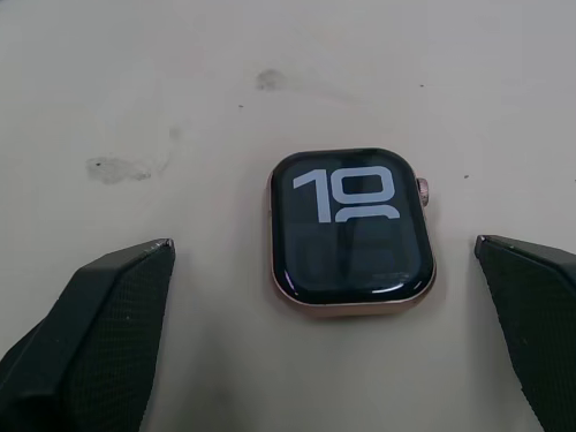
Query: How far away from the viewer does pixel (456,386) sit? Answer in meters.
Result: 0.088
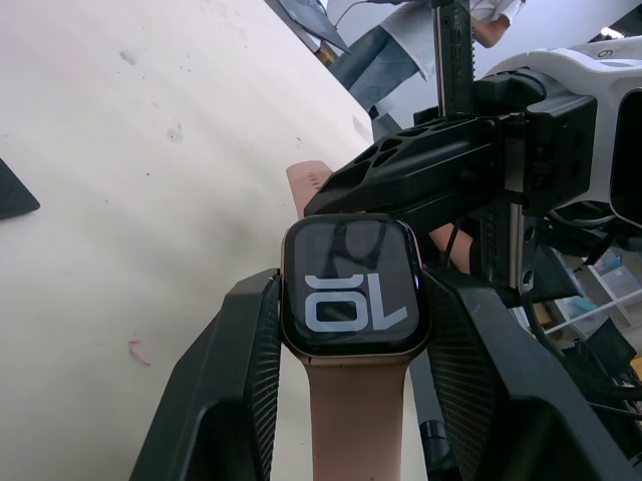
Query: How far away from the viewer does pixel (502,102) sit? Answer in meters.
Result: 0.131
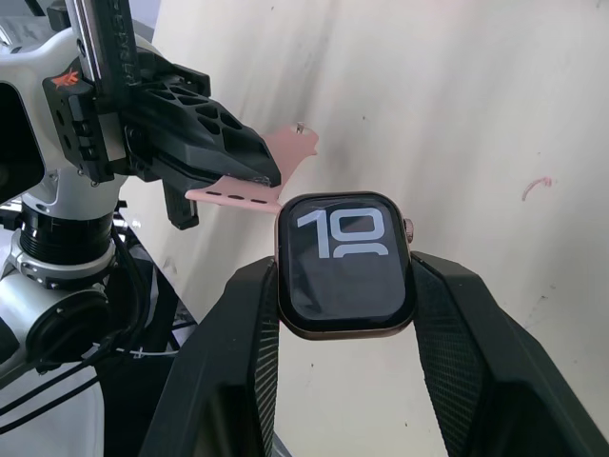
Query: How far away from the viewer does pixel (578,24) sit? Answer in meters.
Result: 0.133
